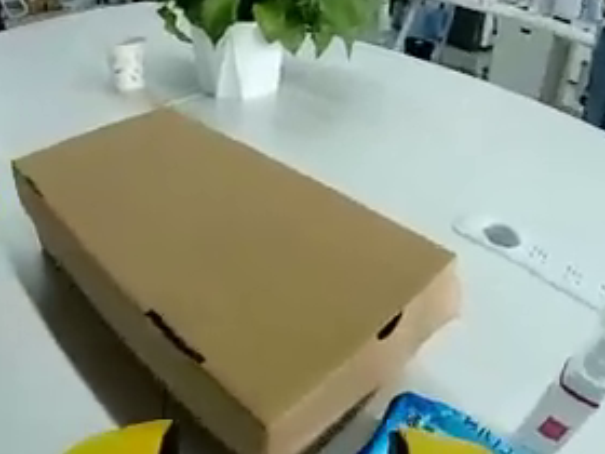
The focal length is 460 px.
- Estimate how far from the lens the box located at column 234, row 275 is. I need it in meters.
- 0.225 m
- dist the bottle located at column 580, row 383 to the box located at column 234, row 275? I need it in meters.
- 0.183 m
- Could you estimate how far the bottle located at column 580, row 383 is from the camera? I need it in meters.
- 0.185 m
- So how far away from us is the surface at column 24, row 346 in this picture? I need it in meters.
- 0.272 m
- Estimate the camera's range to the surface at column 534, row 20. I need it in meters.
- 2.647 m
